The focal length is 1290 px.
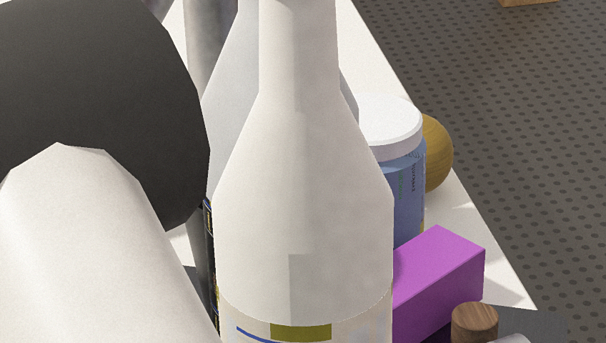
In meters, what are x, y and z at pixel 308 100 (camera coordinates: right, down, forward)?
(0.002, -0.027, 0.493)

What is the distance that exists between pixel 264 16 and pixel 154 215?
13.0 cm

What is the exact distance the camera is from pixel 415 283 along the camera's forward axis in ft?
2.397

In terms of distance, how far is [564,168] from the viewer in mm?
2626

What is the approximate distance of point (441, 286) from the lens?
73.9 centimetres

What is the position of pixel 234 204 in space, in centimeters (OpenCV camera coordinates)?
(-2.7, 1.3, 51.3)

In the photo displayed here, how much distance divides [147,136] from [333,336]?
17.1cm

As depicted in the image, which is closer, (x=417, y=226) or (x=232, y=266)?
(x=232, y=266)

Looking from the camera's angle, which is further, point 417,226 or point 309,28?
point 417,226

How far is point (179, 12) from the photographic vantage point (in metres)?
1.146

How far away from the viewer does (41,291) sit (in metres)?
0.337

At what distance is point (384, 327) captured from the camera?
54.7cm

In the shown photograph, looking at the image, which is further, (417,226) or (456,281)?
(417,226)

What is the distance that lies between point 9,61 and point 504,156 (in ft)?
7.728

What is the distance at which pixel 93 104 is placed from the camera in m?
0.376

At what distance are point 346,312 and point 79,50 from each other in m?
0.190

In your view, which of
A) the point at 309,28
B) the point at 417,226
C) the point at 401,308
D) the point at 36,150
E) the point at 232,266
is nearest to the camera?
the point at 36,150

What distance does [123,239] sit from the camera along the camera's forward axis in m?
0.353

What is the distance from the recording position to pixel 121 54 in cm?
38.5

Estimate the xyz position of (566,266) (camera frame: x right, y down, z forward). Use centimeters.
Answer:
(47.8, 17.2, 233.9)

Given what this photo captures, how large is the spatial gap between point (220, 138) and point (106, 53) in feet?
0.643

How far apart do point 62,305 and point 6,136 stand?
56 millimetres

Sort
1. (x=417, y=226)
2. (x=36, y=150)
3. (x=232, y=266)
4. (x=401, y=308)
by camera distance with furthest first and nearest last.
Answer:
(x=417, y=226) → (x=401, y=308) → (x=232, y=266) → (x=36, y=150)
